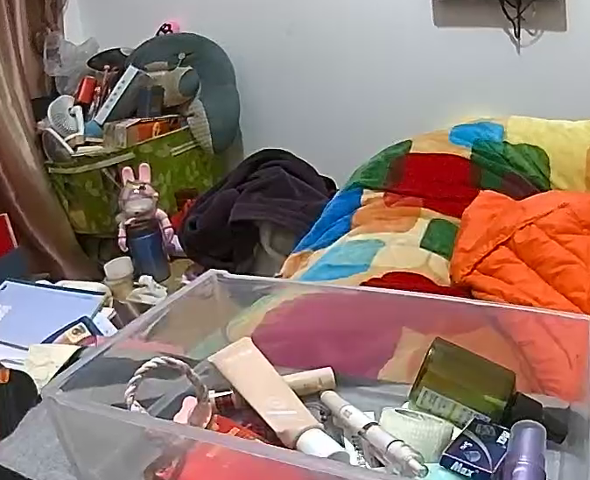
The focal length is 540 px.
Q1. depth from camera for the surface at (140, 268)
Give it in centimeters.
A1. 122 cm.

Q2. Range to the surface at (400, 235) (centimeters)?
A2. 79 cm.

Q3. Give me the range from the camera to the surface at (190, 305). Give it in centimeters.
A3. 35 cm.

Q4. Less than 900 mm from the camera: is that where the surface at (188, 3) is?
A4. No.

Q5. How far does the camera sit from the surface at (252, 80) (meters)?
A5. 1.98 m.

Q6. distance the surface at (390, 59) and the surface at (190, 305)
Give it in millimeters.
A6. 1578 mm.

